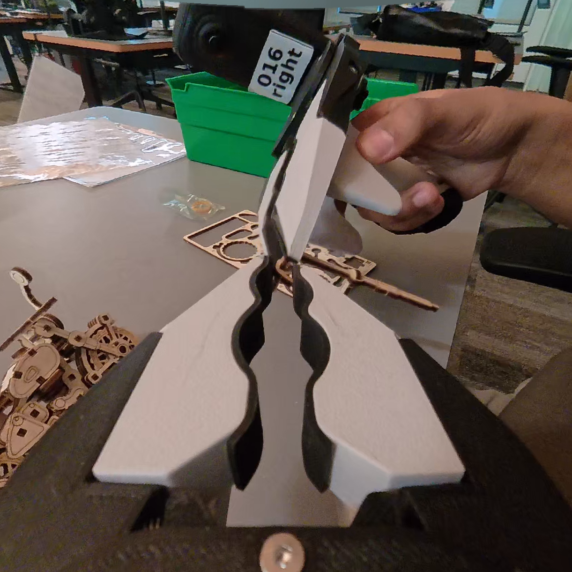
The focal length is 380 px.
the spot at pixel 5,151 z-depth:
21.7 inches
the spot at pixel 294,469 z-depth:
7.5 inches
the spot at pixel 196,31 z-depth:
8.6 inches
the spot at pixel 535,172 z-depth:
9.6 inches
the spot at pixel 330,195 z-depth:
6.7 inches
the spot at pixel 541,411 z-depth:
8.3 inches
